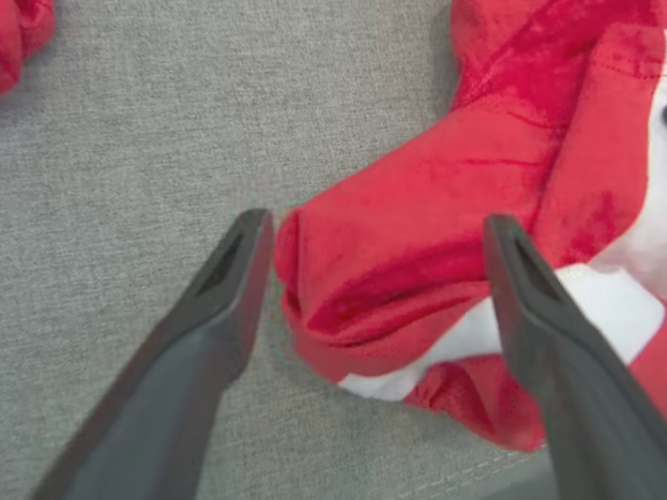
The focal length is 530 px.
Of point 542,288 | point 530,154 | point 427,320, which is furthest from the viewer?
point 530,154

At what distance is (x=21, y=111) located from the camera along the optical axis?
0.151 metres

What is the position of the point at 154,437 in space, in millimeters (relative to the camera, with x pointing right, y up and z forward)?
(-21, -22, 66)

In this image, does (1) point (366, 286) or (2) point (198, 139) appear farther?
(2) point (198, 139)

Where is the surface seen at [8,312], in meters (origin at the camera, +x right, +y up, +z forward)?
(-0.088, -0.017, 0.147)

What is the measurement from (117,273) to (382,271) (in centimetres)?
8.1

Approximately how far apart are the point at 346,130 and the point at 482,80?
48 mm

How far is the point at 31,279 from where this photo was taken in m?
0.149

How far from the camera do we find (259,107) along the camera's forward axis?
0.169 meters

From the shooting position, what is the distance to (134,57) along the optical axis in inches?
6.31

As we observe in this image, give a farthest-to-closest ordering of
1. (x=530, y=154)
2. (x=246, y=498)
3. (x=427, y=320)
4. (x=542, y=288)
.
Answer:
(x=246, y=498) → (x=530, y=154) → (x=427, y=320) → (x=542, y=288)

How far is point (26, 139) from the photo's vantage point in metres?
0.151

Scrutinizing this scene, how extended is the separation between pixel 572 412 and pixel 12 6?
15.1 cm

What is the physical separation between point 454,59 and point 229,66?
7.6cm

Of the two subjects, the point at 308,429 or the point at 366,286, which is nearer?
the point at 366,286

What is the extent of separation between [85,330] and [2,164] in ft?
0.171

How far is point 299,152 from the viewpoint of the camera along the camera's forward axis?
0.171 meters

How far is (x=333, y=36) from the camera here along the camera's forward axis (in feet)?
0.586

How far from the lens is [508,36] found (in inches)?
6.08

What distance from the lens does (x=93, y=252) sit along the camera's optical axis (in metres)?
0.154

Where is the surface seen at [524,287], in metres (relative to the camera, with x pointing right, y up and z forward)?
(0.031, -0.006, 0.083)

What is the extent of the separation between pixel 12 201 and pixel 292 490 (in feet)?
0.393

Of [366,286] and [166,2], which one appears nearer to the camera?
[366,286]
